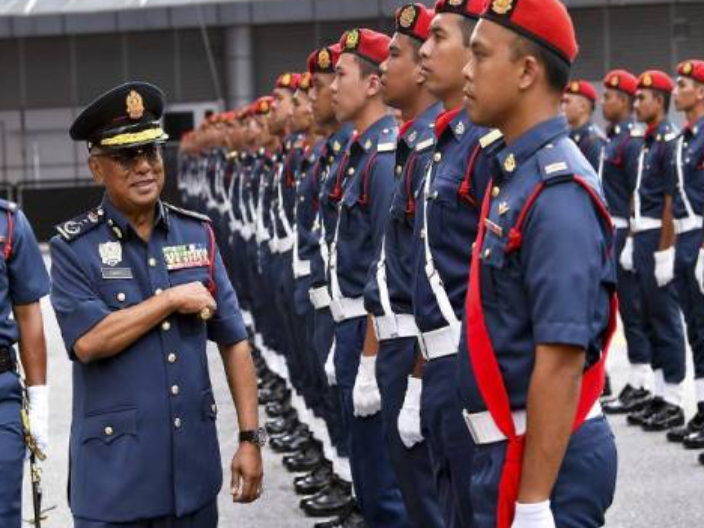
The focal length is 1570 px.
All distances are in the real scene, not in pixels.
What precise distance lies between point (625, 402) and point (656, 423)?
0.88m

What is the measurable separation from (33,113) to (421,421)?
3405 cm

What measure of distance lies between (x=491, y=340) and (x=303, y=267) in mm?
5590

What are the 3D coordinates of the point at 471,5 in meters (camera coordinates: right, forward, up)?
(0.39, 5.20, 0.85)

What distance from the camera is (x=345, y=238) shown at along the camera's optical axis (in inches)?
276

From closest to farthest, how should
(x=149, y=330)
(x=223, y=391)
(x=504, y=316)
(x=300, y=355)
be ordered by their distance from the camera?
(x=504, y=316)
(x=149, y=330)
(x=300, y=355)
(x=223, y=391)

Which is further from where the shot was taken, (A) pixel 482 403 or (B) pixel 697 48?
(B) pixel 697 48

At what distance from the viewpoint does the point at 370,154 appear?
6778mm

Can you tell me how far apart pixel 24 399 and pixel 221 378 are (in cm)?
816

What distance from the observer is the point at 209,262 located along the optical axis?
196 inches

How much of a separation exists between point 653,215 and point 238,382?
7.23 metres

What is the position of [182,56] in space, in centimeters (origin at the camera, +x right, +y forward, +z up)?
(-406, 3771, 498)

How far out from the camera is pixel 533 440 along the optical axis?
3689 mm

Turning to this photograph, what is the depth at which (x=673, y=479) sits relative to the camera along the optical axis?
9.34m

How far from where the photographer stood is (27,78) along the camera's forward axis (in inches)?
1495

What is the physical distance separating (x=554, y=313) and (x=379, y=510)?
315 cm

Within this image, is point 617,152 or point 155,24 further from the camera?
point 155,24

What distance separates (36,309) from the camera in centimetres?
630

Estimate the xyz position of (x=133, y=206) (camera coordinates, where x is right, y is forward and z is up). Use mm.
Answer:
(-670, 4797, 175)

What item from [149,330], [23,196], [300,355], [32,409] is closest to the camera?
[149,330]

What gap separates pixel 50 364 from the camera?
15993 millimetres

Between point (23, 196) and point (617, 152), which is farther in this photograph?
point (23, 196)

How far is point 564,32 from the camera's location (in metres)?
3.97
